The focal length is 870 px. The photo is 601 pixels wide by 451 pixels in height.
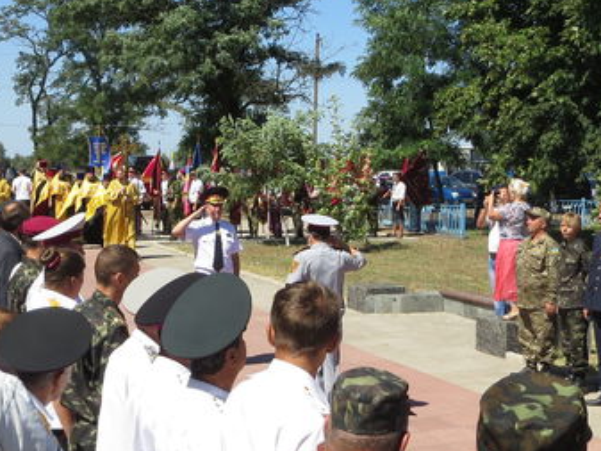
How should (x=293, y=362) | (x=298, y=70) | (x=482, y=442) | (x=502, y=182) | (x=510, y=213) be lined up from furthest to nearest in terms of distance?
(x=298, y=70), (x=502, y=182), (x=510, y=213), (x=293, y=362), (x=482, y=442)

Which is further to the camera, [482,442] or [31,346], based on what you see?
[31,346]

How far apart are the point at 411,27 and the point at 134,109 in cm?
1481

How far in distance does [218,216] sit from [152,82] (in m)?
25.0

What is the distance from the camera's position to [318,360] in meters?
3.19

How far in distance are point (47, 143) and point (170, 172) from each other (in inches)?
1134

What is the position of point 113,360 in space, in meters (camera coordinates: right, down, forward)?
(-0.79, 0.56, 3.65)

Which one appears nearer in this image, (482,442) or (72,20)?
(482,442)

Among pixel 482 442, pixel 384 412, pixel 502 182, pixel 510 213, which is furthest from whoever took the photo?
pixel 502 182

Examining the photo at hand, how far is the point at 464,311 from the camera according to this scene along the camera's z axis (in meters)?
14.0

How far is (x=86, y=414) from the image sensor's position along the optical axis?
164 inches

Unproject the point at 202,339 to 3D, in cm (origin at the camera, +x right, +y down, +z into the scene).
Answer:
(-36, 42, 321)

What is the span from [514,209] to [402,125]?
24.9 metres

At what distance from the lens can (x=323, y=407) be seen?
9.70 ft

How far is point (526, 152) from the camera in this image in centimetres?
2567

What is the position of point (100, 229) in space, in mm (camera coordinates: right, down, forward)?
(-3332, 51, 14341)

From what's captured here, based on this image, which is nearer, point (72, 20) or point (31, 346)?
point (31, 346)

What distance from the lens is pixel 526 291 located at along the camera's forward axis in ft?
32.7

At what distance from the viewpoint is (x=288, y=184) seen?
21768mm

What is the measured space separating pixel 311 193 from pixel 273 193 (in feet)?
4.68

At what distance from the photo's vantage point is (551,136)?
24434mm

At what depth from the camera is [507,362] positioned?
10906 millimetres

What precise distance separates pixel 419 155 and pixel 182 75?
9504mm
